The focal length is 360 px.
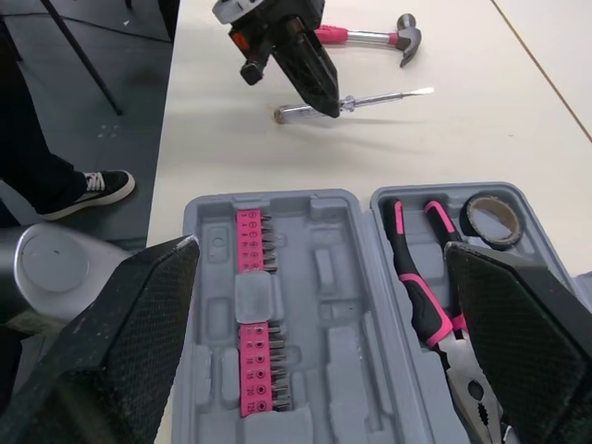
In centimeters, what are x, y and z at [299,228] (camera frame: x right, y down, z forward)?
(0.3, 0.2, 25.4)

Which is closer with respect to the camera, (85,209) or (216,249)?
(216,249)

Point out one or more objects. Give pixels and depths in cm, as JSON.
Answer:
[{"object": "hammer", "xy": [365, 34], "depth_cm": 38.4}]

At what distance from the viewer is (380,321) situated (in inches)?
8.20

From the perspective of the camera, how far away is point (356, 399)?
19.0 centimetres

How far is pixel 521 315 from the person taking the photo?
6.8 cm

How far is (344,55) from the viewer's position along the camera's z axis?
1.231ft

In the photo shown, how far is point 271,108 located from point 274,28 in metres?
0.094

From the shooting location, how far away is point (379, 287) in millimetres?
219

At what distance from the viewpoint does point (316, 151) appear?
0.302 metres

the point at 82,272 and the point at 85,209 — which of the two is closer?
the point at 82,272

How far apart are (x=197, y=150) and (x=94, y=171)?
1041mm

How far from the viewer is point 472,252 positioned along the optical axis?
8.9 cm

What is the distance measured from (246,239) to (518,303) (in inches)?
7.09

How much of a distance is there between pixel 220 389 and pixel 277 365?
3.3 cm

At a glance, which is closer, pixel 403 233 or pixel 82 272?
pixel 403 233

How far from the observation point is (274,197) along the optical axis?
0.815 feet

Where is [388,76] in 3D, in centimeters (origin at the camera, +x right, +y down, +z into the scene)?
(9.5, -15.1, 36.2)
